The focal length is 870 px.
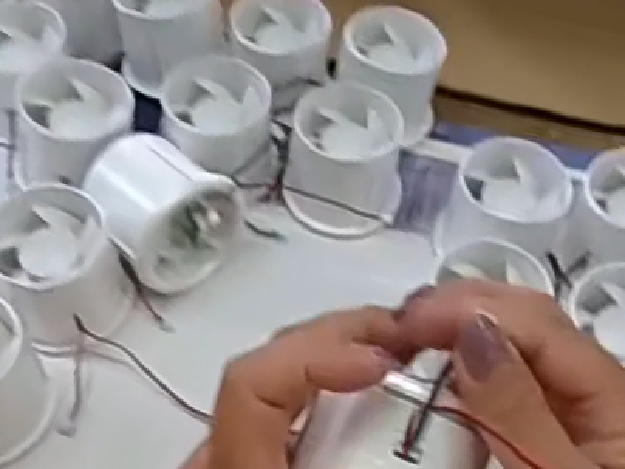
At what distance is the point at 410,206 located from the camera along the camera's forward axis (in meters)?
0.443

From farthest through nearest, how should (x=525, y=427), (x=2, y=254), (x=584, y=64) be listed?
(x=584, y=64)
(x=2, y=254)
(x=525, y=427)

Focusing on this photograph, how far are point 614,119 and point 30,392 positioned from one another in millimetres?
330

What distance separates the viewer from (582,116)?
48.0 centimetres

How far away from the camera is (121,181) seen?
37.3 cm

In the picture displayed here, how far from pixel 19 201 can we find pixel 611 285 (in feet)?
0.823

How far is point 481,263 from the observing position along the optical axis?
370 mm

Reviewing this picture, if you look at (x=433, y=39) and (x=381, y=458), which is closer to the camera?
(x=381, y=458)

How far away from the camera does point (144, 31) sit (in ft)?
1.500

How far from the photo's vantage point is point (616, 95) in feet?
1.602

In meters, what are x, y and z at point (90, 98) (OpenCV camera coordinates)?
(-0.104, -0.064, 0.421)

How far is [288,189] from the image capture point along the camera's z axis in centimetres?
43.8

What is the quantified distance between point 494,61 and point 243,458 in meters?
0.342

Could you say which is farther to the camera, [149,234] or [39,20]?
[39,20]

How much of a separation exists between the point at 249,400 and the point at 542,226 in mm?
206

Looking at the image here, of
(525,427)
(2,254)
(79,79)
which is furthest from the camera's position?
(79,79)

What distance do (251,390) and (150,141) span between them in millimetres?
192

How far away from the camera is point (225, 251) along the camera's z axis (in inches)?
16.11

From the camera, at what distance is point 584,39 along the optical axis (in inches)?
20.89

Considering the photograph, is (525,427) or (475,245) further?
(475,245)

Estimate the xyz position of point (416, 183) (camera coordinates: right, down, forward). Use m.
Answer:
(0.054, -0.026, 0.452)

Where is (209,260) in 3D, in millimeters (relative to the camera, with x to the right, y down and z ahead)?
(-47, 12, 404)

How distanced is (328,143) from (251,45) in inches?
2.83
